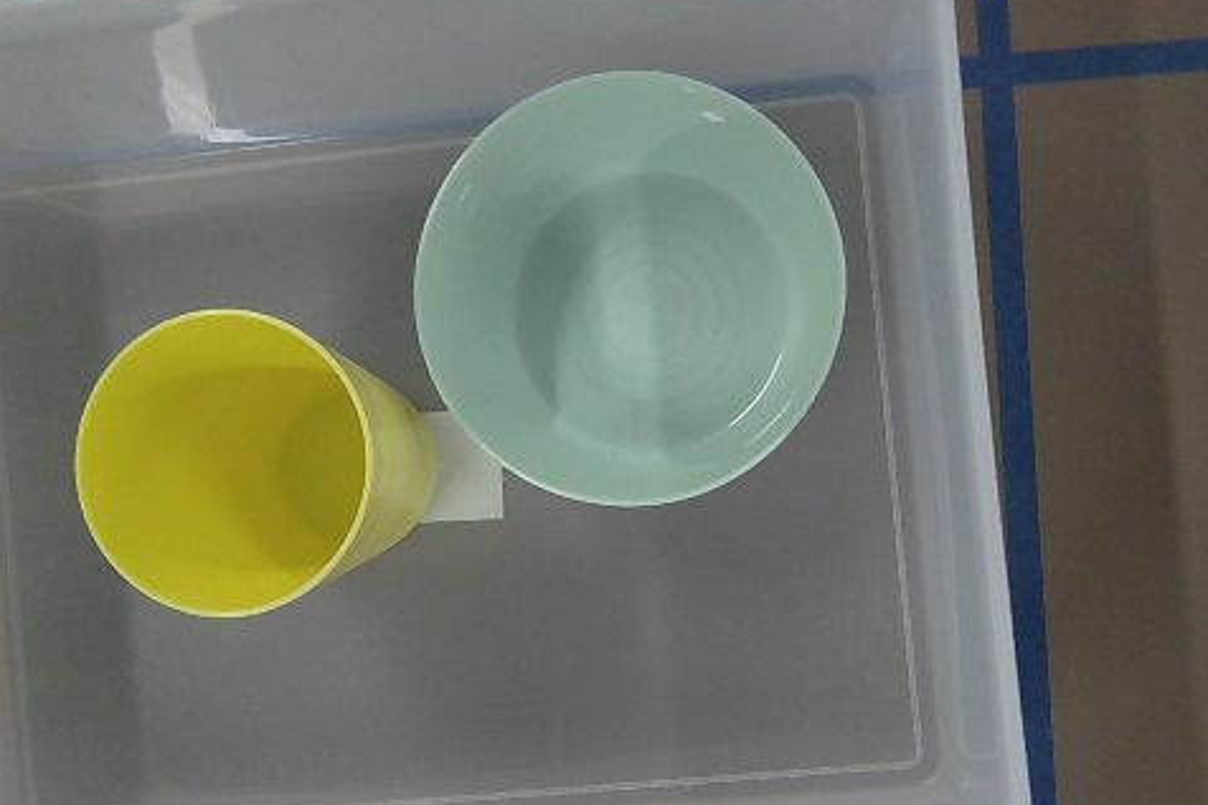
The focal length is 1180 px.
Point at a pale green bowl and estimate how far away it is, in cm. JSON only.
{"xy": [633, 285], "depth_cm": 36.6}
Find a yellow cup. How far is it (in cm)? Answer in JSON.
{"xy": [232, 465], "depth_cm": 35.1}
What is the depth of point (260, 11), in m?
0.29
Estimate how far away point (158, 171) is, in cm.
37.7
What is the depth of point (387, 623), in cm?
37.5
